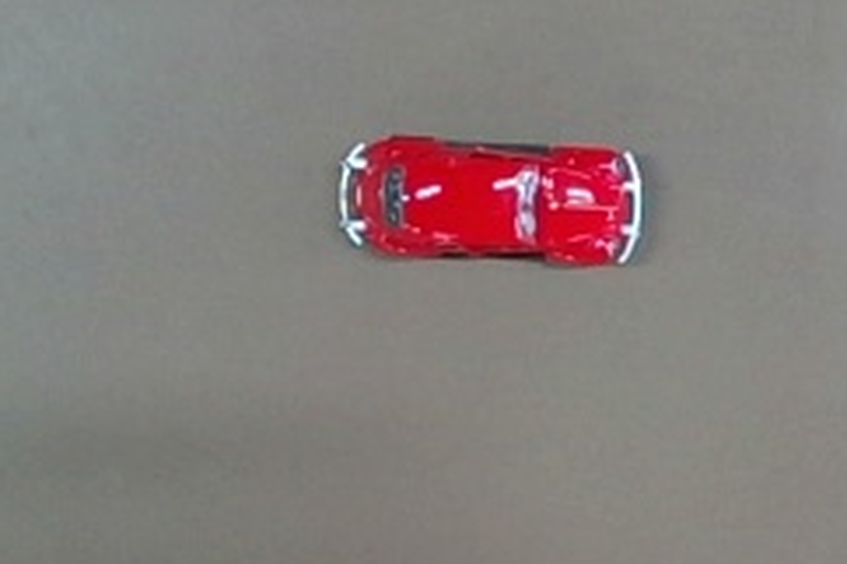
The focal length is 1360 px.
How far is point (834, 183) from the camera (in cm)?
53.7
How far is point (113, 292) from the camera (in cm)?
54.6
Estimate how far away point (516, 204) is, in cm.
51.0
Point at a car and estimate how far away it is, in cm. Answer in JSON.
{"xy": [418, 197], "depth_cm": 51.6}
